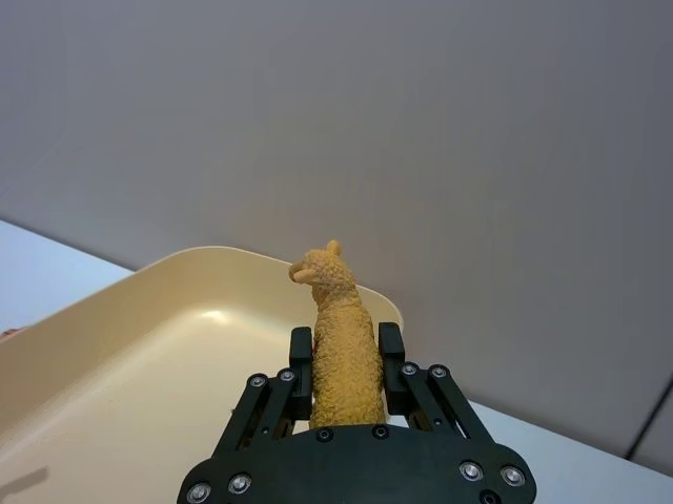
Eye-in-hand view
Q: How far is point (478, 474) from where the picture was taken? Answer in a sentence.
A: Looking through the camera, point (478, 474) is about 0.10 m away.
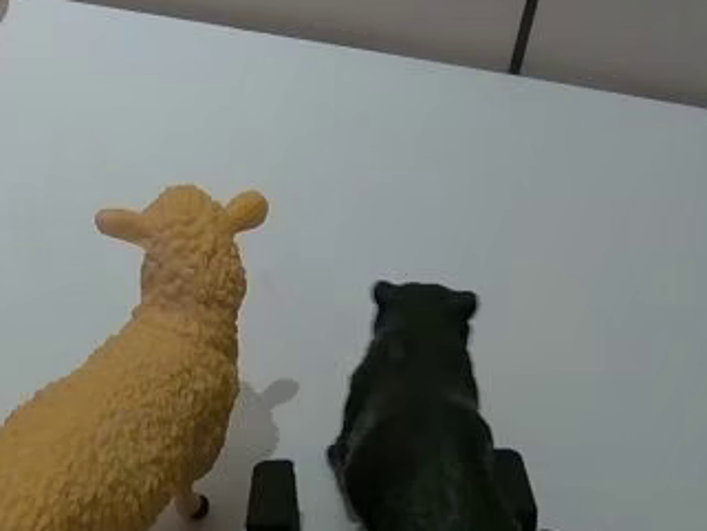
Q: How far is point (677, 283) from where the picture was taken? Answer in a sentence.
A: Looking through the camera, point (677, 283) is about 0.26 m away.
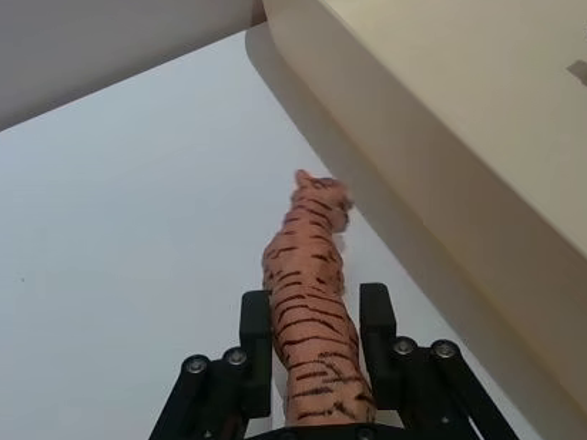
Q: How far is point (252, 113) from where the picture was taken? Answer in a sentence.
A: Looking through the camera, point (252, 113) is about 0.26 m away.
